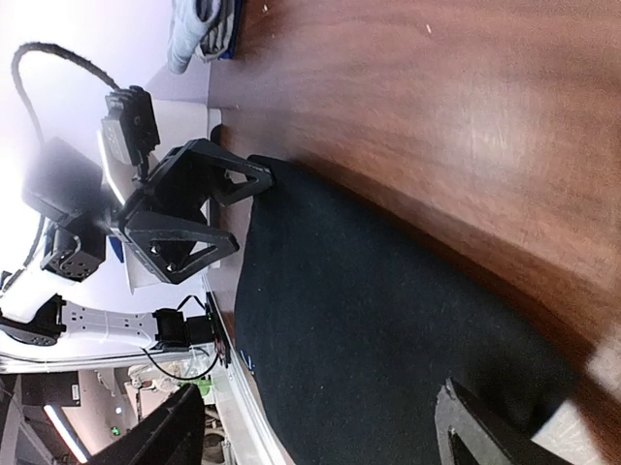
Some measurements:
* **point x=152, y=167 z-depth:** 25 cm
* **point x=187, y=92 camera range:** 67 cm
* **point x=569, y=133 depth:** 8 cm
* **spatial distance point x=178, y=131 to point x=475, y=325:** 49 cm
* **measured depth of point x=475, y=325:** 10 cm
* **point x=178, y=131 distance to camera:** 46 cm
